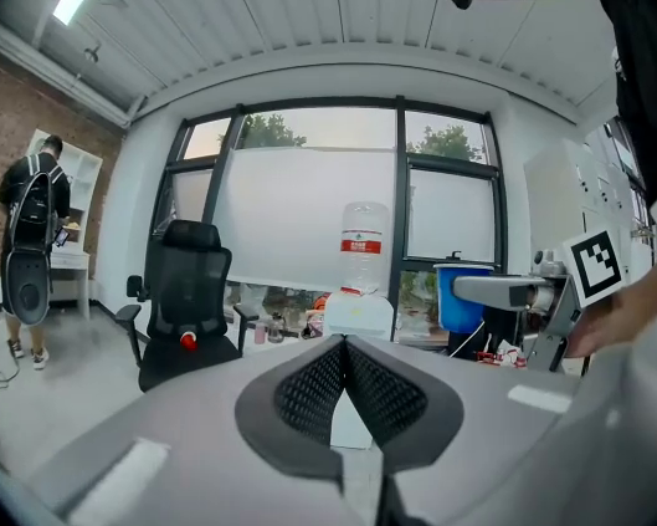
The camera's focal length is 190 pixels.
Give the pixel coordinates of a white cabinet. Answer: (355,313)
